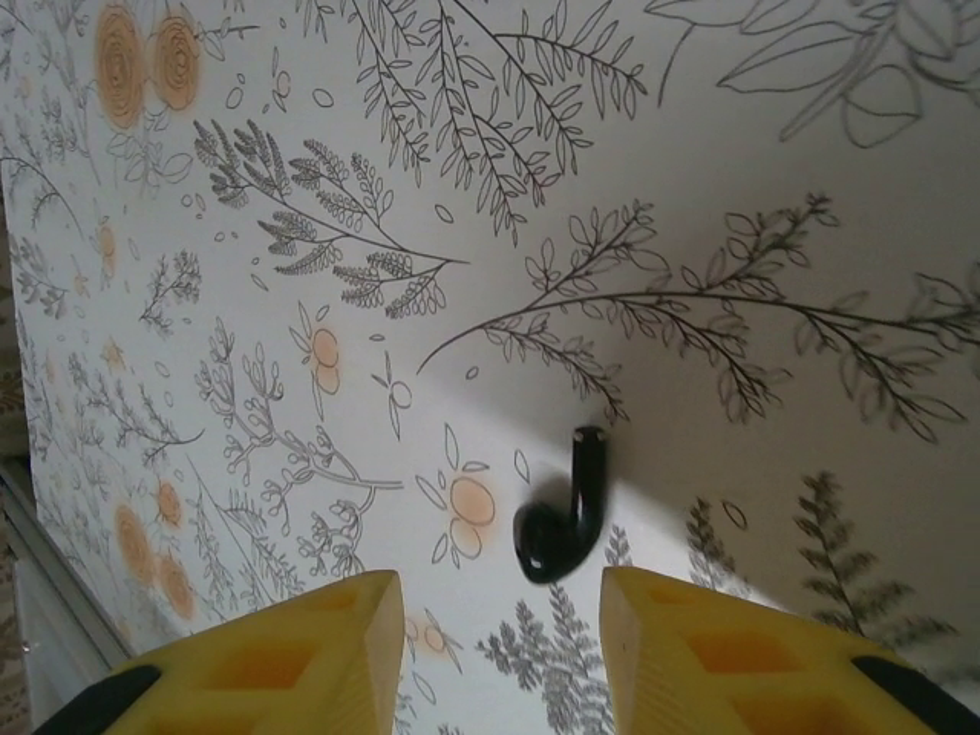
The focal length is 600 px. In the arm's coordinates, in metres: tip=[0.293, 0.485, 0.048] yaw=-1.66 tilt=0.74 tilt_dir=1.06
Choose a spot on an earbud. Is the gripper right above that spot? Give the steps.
Earbud: at (553, 542)
Going straight down, the gripper lands at: (577, 544)
Error right in the picture: about -0.004 m
Error up in the picture: about 0.000 m
Picture right, in the arm's axes = (cos(yaw), sin(yaw)) = (cos(-1.66), sin(-1.66)) = (-0.089, -0.996)
Picture up, in the arm's axes = (-sin(yaw), cos(yaw)) = (0.996, -0.089)
Move = error right * picture right + error up * picture up = -0.004 * (-0.089, -0.996) + 0.000 * (0.996, -0.089) = (0.000, 0.004) m
Goal = tip + move = (0.293, 0.485) + (0.000, 0.004) = (0.293, 0.489) m
Distance to move = sqrt(0.000^2 + 0.004^2) = 0.004 m
Lined up (within 0.02 m)? 0.004 < 0.02, so yes
